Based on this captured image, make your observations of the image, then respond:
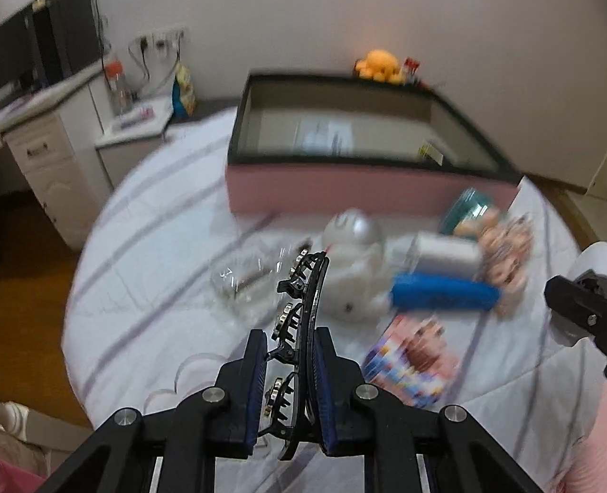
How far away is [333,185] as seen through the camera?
0.226m

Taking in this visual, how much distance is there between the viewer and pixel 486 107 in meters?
1.358

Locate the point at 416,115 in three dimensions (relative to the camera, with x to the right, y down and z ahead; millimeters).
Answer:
(177, -205, 400)

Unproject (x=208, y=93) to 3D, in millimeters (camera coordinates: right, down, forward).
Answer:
(-431, -725, 1183)

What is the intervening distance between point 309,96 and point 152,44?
109.8cm

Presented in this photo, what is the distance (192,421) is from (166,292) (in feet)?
0.461

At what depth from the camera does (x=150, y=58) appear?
978 mm

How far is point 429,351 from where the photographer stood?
0.491 ft

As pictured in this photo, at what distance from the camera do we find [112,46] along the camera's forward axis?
0.876 meters

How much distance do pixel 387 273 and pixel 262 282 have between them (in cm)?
8.3

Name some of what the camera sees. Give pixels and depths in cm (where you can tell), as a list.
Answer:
- glass bottle (245, 277)
- desk (31, 141)
- white charger (450, 250): 18.4 cm
- pink block toy (412, 361): 14.6 cm
- clear dental-floss case (322, 133)
- silver ball (355, 254): 16.2 cm

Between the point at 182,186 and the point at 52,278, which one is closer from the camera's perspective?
the point at 182,186

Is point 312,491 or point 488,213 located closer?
point 312,491

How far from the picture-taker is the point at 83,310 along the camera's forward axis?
0.167 m

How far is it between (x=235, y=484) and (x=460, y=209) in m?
0.254

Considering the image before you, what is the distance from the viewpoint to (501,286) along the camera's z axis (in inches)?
7.25

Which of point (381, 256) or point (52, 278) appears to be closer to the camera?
point (381, 256)

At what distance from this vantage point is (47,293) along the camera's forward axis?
0.911 m
